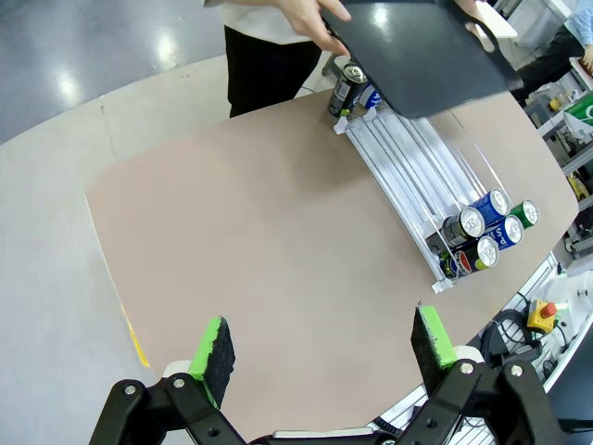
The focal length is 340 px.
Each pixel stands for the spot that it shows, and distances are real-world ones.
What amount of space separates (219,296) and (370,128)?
0.443 m

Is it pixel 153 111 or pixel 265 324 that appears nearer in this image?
pixel 265 324

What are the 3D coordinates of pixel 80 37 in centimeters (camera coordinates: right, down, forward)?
(-141.5, -123.8, 161.7)

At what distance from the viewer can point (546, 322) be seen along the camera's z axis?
70.4 centimetres

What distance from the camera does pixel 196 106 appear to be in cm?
160.6

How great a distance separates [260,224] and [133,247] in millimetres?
214

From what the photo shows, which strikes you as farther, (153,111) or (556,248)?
(556,248)

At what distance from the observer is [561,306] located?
2.392ft

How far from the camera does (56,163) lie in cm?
134.3

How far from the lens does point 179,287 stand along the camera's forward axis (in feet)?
1.622

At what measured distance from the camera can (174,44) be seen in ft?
5.663

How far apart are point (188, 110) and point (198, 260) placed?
131.2cm

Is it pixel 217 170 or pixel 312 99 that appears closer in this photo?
pixel 217 170

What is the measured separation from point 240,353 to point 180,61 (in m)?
1.759

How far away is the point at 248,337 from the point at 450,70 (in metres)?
0.557

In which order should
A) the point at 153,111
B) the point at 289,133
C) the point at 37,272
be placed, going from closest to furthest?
the point at 289,133
the point at 37,272
the point at 153,111

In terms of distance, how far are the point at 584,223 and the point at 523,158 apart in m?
1.814

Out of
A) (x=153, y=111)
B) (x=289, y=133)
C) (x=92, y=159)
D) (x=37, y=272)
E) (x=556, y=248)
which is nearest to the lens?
(x=289, y=133)

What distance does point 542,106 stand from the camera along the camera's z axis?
1.928 meters

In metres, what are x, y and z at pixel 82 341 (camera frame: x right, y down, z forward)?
(-0.884, 0.476, 1.137)

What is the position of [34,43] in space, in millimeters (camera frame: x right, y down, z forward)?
(-1804, -1265, 1535)

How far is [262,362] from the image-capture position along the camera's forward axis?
0.485 meters

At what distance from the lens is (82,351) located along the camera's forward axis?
1.122 m
